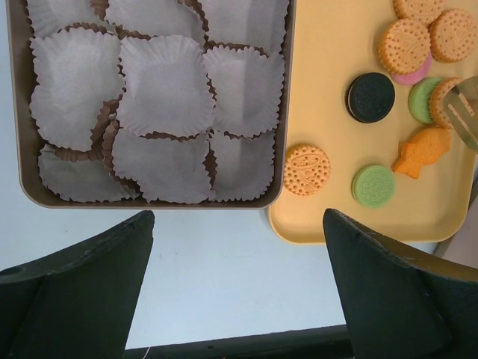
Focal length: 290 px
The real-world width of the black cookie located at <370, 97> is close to 0.047 m.
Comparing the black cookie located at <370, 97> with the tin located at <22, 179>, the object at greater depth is the black cookie.
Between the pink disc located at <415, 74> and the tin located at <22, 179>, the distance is 0.340 m.
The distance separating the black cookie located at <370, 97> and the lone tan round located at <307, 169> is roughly 0.089 m.
